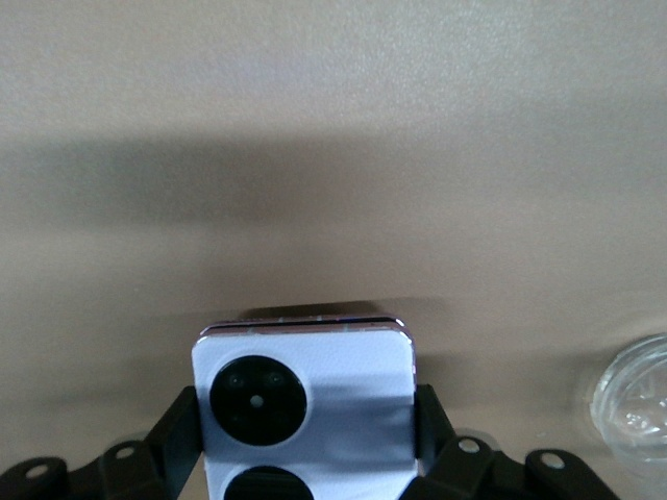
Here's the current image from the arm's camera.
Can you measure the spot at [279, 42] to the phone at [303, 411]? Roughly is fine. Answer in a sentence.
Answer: My estimate is 5 inches.
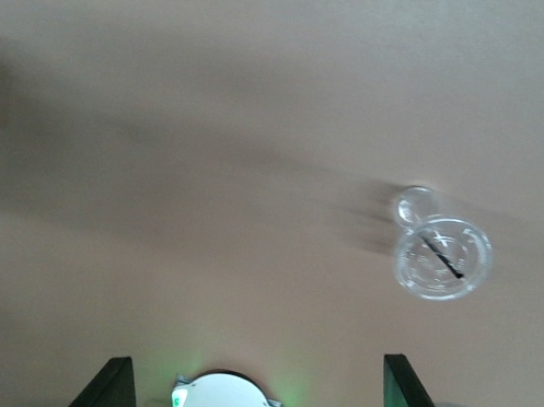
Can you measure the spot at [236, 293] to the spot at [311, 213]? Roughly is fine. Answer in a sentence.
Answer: My estimate is 7 inches.
